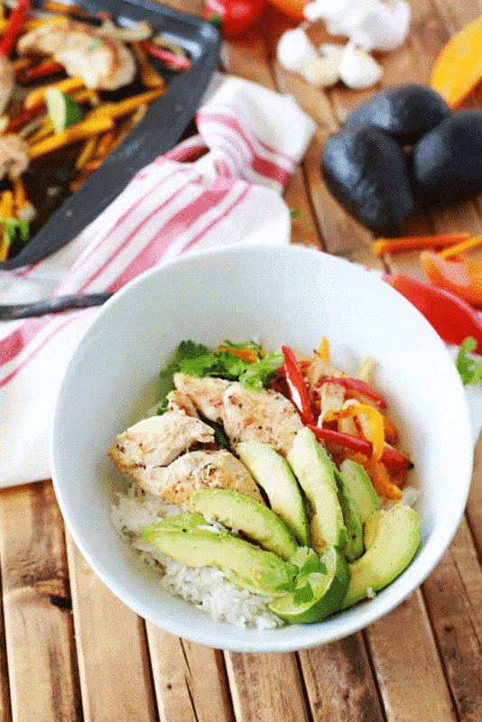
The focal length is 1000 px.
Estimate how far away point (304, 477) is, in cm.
51.1
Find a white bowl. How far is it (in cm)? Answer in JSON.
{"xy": [275, 321], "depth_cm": 60.8}
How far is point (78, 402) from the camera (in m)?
0.55
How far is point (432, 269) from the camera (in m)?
0.69
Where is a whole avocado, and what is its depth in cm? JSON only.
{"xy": [369, 177], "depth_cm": 68.9}
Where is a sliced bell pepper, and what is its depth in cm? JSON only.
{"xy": [362, 447], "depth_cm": 54.6}
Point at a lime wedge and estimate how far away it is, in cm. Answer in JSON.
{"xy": [321, 592], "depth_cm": 48.2}
